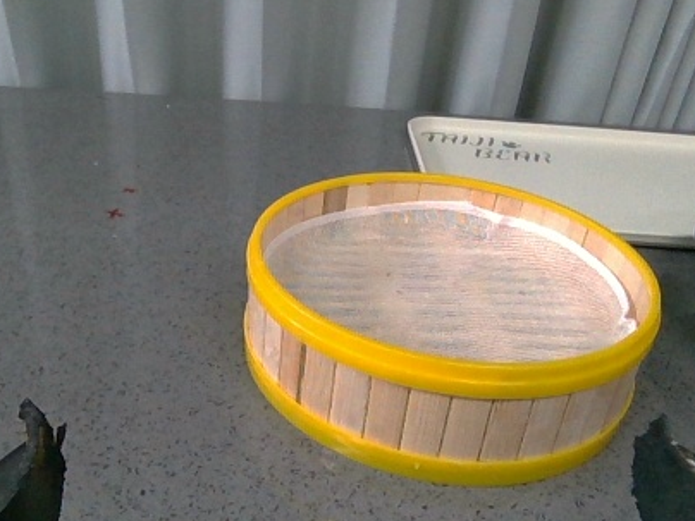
How far does the surface at column 504, row 277 lie from the point of view of this shot?
a: 799 mm
b: 2672 mm
c: 437 mm
d: 1461 mm
Answer: c
Please give distance of the surface at column 635, row 97 from the surface at column 436, row 363.
a: 646 mm
b: 1217 mm
Answer: a
How much is the distance from the surface at column 69, row 67 to the surface at column 504, row 277?
a: 1054 mm
b: 637 mm
Answer: b
How far off is the surface at column 530, row 122 from the surface at column 35, row 466?
a: 791 mm
b: 384 mm
Answer: a
